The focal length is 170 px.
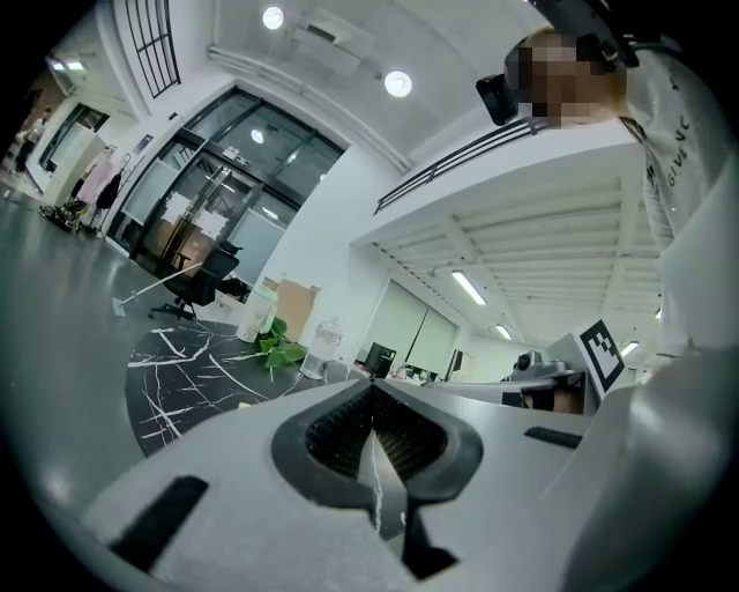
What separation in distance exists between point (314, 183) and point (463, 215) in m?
3.02

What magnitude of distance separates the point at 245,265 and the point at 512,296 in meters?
5.17

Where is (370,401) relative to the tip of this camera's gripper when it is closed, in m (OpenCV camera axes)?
(-0.008, 0.012, -0.012)

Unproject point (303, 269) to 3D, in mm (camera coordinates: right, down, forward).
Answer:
(-1204, -462, 3017)

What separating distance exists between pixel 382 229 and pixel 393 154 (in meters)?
2.45

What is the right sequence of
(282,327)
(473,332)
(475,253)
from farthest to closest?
(473,332), (475,253), (282,327)

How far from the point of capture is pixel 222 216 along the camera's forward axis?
8.170ft

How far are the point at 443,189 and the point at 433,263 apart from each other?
1841mm

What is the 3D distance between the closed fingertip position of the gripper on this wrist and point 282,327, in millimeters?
664

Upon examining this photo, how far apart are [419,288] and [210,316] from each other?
4.27m

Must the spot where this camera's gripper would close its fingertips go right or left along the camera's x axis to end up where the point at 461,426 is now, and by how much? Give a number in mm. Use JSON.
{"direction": "right", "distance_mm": 27}

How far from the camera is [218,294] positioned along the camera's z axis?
6.436 feet

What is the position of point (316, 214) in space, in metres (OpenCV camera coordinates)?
(-1.008, -1.546, 3.076)

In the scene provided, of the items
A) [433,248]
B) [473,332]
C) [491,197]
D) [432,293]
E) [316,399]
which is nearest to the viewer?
[316,399]

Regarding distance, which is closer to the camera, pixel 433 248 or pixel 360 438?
pixel 360 438

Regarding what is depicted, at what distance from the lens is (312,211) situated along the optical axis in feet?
9.95

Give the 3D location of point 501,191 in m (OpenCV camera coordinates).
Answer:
(1.137, -0.901, 1.163)

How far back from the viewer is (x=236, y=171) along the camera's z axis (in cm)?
248.5

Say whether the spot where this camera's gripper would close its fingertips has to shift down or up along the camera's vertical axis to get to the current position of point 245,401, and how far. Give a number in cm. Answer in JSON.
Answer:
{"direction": "down", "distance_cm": 13.1}

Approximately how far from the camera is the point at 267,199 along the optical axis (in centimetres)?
289.8

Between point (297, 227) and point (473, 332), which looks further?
point (473, 332)

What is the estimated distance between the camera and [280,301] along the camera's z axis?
275.2 centimetres

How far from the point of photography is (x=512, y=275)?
95.77 inches

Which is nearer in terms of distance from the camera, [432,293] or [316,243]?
[316,243]

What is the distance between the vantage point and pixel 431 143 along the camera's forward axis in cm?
292.9

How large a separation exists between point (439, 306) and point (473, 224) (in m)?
3.10

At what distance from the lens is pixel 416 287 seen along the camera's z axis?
14.140ft
